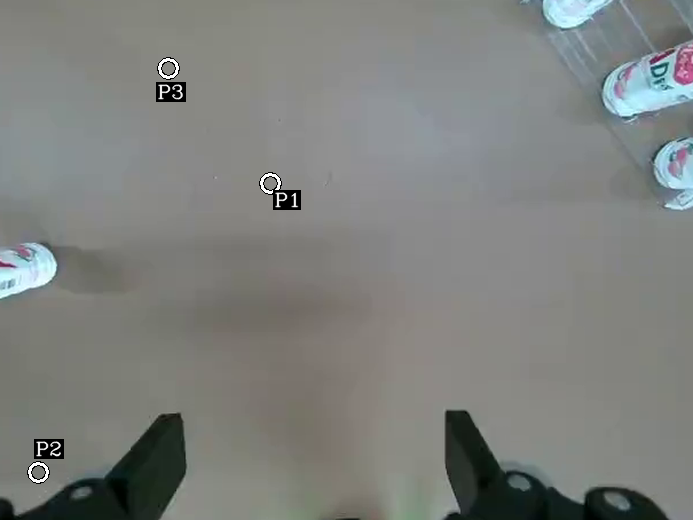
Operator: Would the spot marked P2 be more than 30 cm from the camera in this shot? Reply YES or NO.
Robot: YES
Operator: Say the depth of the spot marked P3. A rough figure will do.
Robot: Roughly 60 cm
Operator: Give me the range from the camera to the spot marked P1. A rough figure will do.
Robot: Roughly 62 cm
